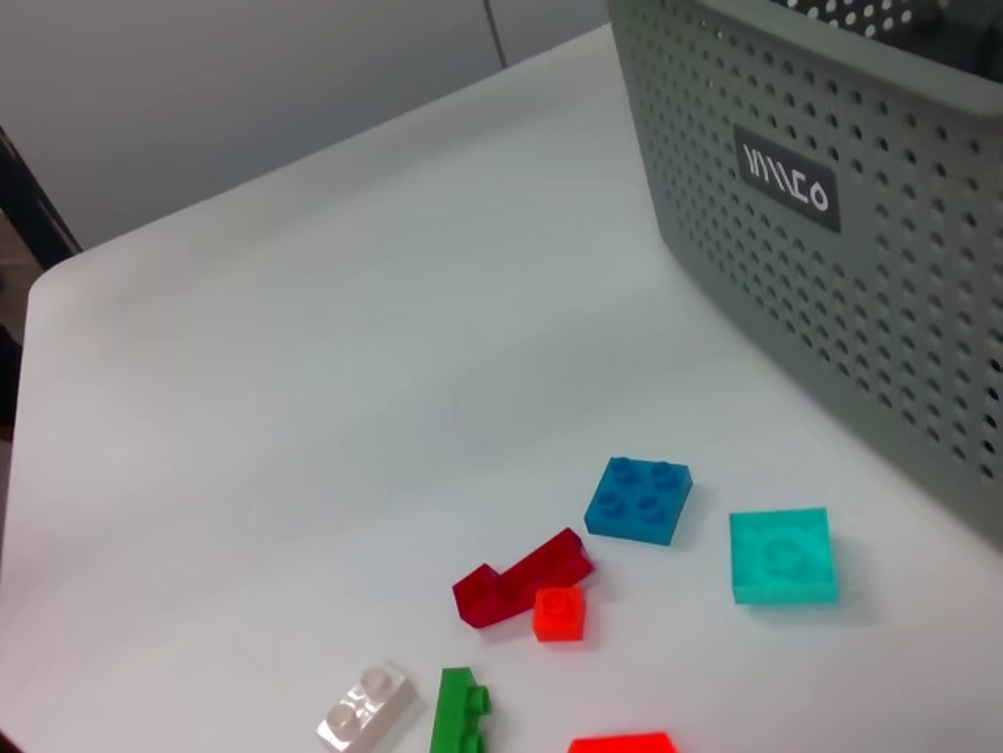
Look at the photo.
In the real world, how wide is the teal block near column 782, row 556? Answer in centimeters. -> 3.2 centimeters.
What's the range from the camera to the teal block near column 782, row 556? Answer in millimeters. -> 310 millimeters.
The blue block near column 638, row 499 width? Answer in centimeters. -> 3.2 centimeters.
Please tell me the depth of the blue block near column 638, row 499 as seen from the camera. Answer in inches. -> 13.6 inches.
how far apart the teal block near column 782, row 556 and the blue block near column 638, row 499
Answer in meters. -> 0.056 meters.
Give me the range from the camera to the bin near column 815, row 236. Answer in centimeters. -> 30.1 centimeters.
